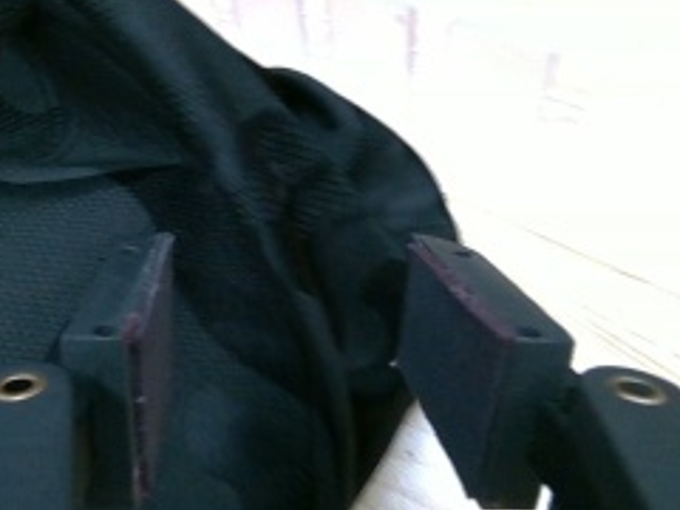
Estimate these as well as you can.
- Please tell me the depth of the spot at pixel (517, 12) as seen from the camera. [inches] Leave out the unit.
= 11.3
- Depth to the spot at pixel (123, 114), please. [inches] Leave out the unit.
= 5.5
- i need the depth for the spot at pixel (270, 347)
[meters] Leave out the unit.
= 0.132
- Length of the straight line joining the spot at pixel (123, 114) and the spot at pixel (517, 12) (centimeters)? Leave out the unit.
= 20.9
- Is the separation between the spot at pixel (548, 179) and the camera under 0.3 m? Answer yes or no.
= Yes
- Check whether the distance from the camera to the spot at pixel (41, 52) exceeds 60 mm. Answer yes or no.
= Yes
